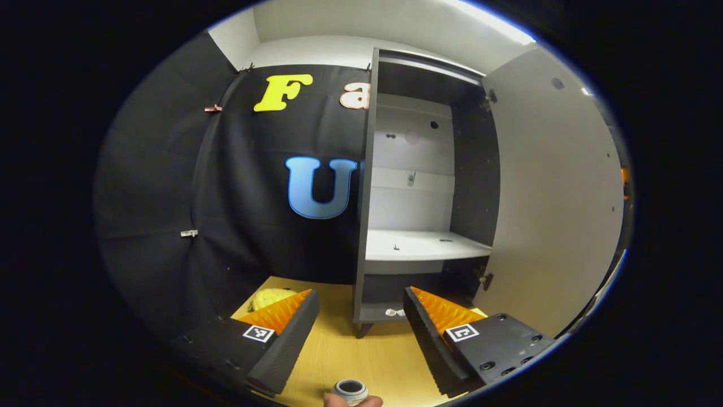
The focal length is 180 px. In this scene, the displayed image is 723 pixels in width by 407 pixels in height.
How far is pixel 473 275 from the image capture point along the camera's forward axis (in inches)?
16.29

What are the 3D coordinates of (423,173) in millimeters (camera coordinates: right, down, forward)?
(218, -125, 597)

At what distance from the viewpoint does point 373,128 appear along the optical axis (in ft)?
1.050

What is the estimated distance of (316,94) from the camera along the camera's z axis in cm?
70.7

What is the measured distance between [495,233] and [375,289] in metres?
0.391

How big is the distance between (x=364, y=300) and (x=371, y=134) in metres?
0.471

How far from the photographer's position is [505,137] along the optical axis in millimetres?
312

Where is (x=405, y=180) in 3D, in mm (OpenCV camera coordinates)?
(152, -97, 595)

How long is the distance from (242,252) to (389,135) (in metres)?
0.845

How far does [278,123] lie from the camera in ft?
2.243

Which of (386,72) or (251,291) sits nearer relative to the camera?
(386,72)

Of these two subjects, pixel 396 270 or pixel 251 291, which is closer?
pixel 396 270

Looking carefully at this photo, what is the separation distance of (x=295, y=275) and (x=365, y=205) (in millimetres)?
628

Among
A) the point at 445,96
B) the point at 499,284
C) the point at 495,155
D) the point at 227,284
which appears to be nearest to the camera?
the point at 499,284

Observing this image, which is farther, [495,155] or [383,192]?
[383,192]

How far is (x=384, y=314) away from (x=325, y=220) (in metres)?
0.482

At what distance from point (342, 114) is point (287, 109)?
26.2 centimetres

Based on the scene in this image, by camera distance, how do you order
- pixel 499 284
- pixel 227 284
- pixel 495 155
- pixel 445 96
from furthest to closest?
1. pixel 227 284
2. pixel 445 96
3. pixel 495 155
4. pixel 499 284

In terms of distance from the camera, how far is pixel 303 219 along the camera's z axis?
2.386 feet

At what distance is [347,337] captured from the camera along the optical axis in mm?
394

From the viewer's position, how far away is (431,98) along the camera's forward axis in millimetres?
560

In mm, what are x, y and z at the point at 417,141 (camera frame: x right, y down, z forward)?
(207, -266, 599)

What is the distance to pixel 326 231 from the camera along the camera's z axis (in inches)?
29.30
